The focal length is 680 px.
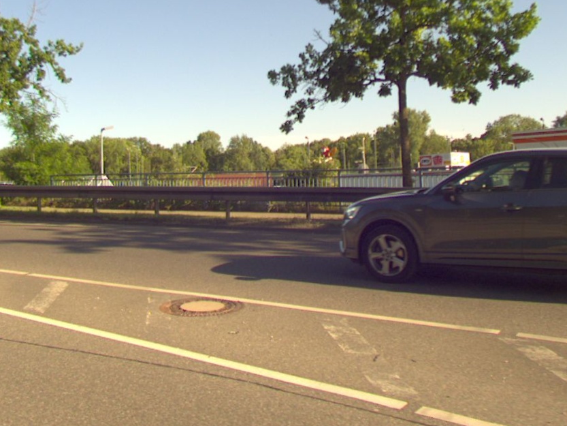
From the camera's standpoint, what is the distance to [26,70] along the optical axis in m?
20.5

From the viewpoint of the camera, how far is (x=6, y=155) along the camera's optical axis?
23.9 meters

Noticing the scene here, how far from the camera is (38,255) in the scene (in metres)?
10.7

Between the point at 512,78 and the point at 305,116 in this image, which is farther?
the point at 305,116

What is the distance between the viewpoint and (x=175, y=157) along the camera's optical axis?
856 inches

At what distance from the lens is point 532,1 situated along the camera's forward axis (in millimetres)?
13279

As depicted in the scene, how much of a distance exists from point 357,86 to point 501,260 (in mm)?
7374

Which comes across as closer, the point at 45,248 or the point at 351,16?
the point at 45,248

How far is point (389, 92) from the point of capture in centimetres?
1369

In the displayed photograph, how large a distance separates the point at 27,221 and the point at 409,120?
9.45 m

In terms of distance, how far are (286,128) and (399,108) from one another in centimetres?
249

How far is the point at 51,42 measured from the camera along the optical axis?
20.3 metres

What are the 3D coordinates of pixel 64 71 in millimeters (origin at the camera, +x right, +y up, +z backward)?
(-6968, 4361, -21009)

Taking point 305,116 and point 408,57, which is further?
point 305,116

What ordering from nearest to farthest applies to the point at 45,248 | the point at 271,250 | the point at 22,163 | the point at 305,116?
the point at 271,250 → the point at 45,248 → the point at 305,116 → the point at 22,163

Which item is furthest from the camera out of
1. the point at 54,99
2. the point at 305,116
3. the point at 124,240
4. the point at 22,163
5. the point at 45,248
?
the point at 22,163

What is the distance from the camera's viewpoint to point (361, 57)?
1290 centimetres

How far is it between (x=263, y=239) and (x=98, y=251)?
2854 mm

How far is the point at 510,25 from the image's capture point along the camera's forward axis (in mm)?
13218

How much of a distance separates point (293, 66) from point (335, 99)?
53.2 inches

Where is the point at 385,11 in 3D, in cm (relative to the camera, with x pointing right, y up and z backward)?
(210, 401, -1379)

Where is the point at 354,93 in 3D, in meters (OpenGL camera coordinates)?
(1.48, 2.45, -14.22)

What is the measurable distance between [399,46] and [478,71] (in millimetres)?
1695
